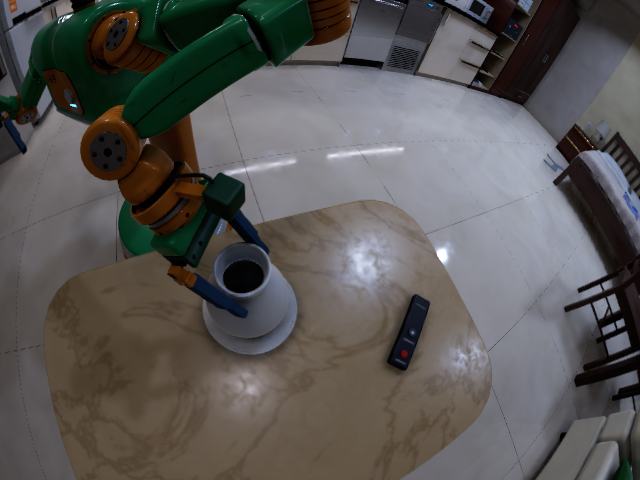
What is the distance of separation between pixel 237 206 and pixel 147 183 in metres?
0.079

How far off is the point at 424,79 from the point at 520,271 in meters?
2.195

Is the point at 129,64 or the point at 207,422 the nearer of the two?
the point at 129,64

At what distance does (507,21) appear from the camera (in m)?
1.687

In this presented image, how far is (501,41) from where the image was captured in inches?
86.05

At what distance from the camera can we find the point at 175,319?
0.432 metres

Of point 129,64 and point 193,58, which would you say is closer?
point 193,58

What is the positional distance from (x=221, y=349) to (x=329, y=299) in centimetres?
23.4

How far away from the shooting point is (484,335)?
0.921 metres

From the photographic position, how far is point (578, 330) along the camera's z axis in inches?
41.31

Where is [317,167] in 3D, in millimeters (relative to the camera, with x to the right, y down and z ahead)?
(-12, -340, 1193)

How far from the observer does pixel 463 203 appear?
1309 millimetres

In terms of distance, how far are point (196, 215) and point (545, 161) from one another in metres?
3.464

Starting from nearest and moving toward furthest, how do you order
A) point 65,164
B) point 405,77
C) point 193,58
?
point 193,58 → point 65,164 → point 405,77

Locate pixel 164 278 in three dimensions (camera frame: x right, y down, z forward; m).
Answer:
(-0.318, 0.079, 0.465)

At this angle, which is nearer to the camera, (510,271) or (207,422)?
(207,422)

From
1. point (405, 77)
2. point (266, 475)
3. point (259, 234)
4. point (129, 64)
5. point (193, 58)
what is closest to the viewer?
point (193, 58)

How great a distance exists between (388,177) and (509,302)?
894mm

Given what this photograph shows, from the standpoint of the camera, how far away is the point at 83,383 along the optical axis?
0.308 metres

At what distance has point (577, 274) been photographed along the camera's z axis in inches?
51.71

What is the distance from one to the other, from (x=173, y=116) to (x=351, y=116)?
1.536 m

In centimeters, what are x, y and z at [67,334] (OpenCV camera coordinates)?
(-53.5, 20.0, 34.2)

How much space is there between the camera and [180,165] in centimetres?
22.2
